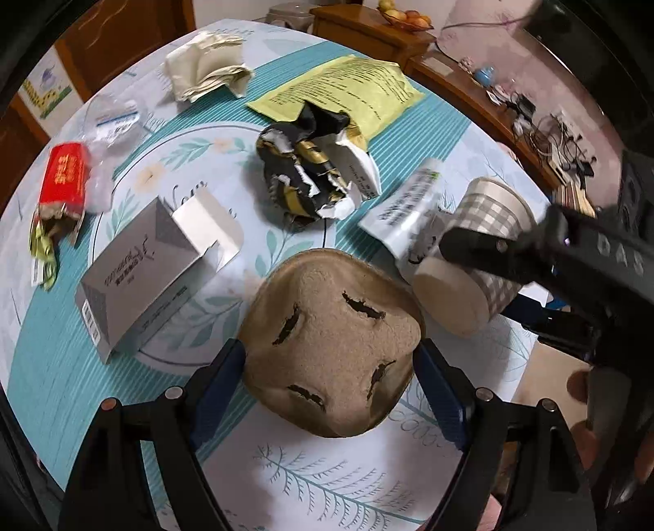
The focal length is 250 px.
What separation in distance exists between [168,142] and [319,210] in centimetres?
16.2

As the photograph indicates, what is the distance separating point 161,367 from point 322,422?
110 millimetres

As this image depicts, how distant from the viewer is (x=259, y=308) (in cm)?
11.3

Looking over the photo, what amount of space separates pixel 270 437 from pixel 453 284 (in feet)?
0.46

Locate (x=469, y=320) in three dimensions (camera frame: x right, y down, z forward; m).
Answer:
(0.079, 0.024, 0.121)

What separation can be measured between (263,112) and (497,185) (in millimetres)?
192

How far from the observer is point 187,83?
163 millimetres

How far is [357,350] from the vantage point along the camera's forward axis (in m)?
0.10

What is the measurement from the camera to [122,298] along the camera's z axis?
4.59 inches

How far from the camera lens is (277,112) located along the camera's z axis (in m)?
0.18

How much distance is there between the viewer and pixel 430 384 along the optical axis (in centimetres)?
8.9

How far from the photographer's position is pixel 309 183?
133 mm

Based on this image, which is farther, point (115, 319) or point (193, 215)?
point (193, 215)

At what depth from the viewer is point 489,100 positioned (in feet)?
2.63

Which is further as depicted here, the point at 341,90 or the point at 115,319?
the point at 341,90

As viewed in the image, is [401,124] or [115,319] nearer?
[115,319]

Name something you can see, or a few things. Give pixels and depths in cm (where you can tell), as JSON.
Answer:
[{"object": "brown moulded pulp cup holder", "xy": [331, 351], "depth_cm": 9.7}, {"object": "white sachet", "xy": [405, 204], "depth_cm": 15.1}, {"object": "yellow packet", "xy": [343, 93], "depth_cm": 17.8}, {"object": "grey carton", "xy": [139, 277], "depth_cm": 12.1}, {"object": "round table", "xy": [311, 482], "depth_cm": 12.7}, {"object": "red pack", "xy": [66, 179]}]

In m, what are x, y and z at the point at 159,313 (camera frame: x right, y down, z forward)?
(-0.101, 0.022, 0.128)
